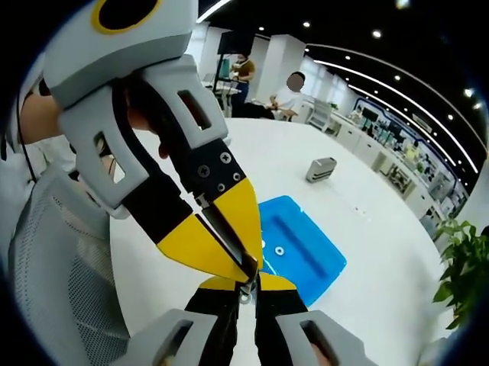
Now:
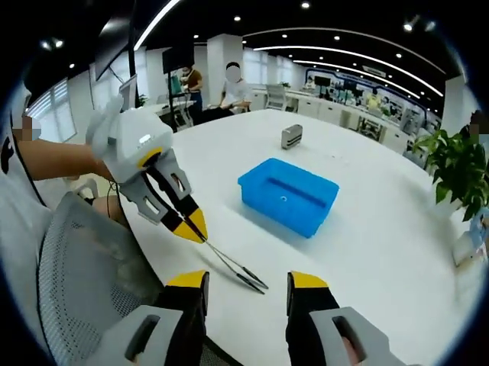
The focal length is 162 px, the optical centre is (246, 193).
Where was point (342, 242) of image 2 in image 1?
hidden
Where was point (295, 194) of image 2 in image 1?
[296, 247]
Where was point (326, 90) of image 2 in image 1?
[371, 125]
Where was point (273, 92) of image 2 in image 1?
[319, 109]
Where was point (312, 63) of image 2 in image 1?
[365, 94]
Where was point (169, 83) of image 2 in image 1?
[219, 64]
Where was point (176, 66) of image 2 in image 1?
[231, 50]
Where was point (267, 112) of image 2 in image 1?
[307, 129]
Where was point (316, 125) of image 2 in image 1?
[350, 163]
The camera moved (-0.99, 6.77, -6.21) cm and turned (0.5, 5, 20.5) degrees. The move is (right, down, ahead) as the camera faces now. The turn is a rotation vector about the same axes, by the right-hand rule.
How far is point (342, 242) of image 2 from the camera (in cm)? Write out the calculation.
Match in image 1: hidden, so can't triangulate
Depth: about 24.8 cm
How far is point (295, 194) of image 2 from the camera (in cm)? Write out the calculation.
Match in image 1: (296, 247)
Lens distortion: too large to triangulate
Depth: about 34.7 cm
